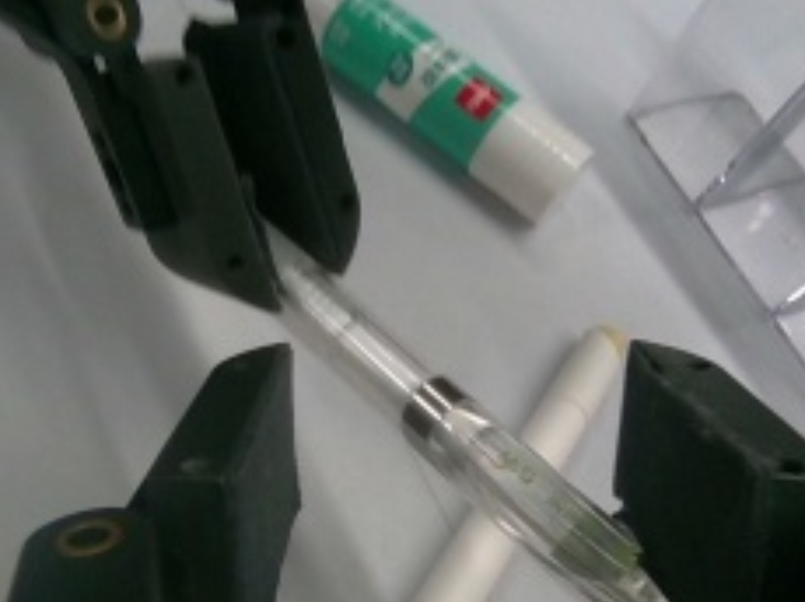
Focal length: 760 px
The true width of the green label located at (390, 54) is 2.3 cm.
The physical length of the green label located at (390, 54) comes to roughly 5.4 cm.
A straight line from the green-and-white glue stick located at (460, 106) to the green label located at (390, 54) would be 2.5 cm long.
